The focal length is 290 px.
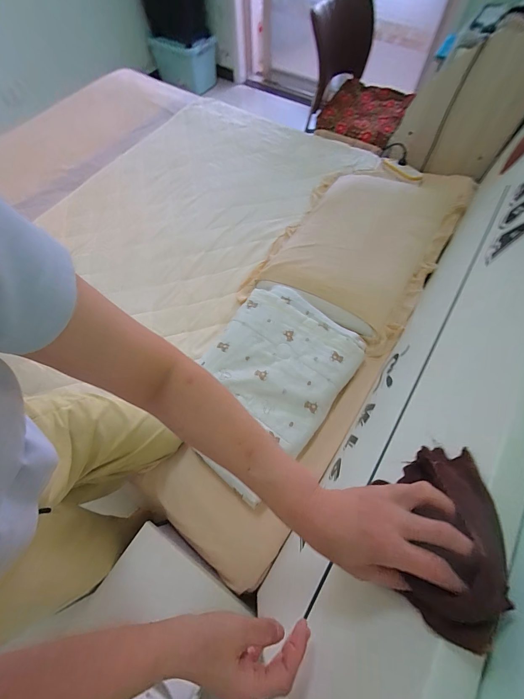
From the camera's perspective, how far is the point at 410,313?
2.787 ft

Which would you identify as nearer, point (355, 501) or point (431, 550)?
point (431, 550)

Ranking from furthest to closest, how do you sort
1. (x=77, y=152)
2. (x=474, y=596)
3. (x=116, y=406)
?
(x=77, y=152) > (x=116, y=406) > (x=474, y=596)

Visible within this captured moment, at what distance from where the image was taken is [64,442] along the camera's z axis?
516mm

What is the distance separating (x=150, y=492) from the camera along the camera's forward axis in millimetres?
727

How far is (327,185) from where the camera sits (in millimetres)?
1168

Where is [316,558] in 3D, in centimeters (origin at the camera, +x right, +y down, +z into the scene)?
(11.4, 43.9, 61.5)

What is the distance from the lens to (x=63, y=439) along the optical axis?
0.515 metres

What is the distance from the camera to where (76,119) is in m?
1.277

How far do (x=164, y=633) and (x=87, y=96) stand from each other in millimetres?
1954

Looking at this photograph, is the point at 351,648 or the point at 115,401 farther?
the point at 115,401

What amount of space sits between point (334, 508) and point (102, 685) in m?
0.250

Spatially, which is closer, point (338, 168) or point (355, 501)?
point (355, 501)

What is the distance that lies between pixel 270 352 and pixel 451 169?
118.9cm

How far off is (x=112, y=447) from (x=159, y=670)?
386 millimetres

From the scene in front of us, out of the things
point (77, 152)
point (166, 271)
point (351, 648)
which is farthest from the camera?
point (77, 152)

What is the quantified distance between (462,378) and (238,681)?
0.701 metres

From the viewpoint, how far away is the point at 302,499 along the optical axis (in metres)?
0.287

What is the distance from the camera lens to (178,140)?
53.40 inches

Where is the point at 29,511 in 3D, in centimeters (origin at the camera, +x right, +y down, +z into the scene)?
(-30.8, 21.5, 38.8)

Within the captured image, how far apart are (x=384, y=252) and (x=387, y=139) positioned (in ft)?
2.709

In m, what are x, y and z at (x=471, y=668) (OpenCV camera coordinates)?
(0.163, 0.249, 0.228)

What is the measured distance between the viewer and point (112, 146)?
1.292 metres
